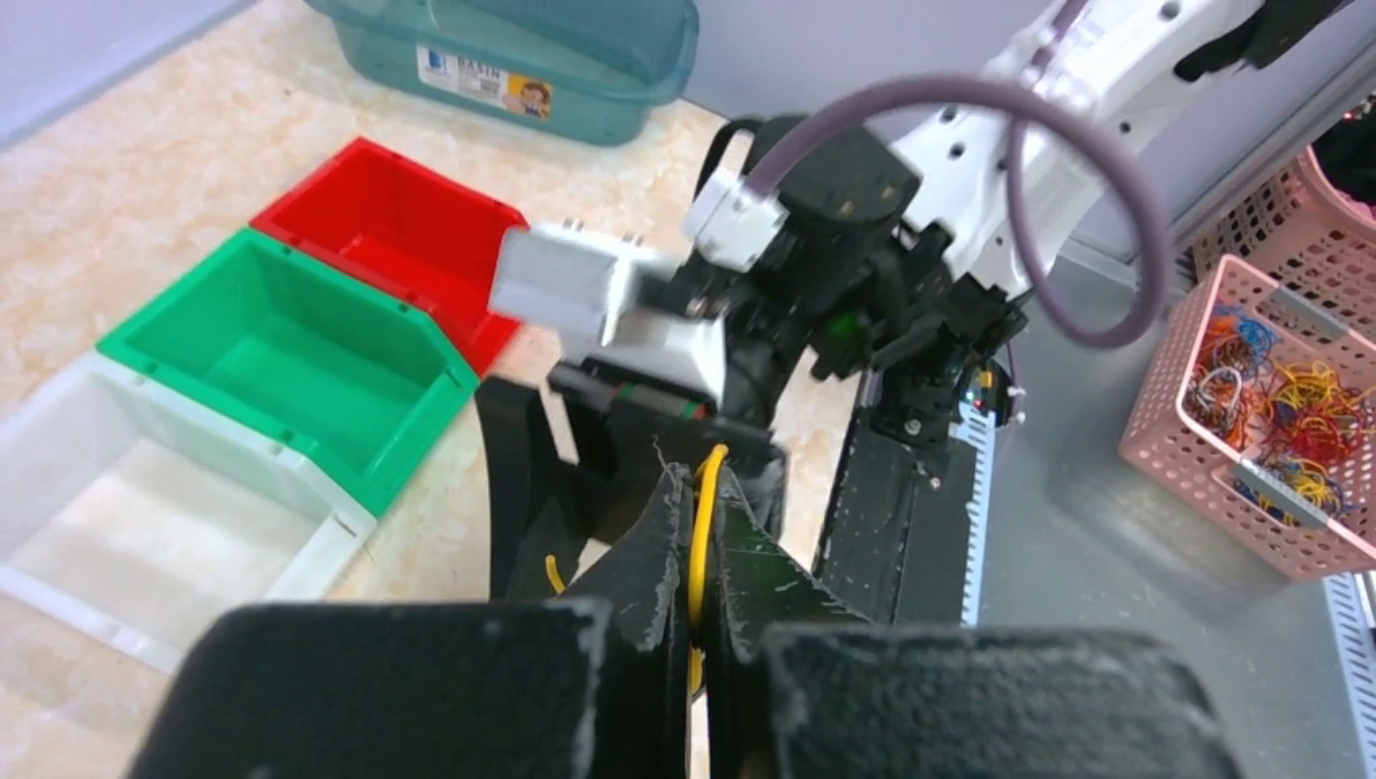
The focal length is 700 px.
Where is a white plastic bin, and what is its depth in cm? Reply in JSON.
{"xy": [174, 520], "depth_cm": 43.1}
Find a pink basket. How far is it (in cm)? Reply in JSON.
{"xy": [1172, 450], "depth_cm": 62.9}
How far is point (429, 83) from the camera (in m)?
0.668
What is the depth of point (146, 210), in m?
0.546
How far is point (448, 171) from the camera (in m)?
0.653
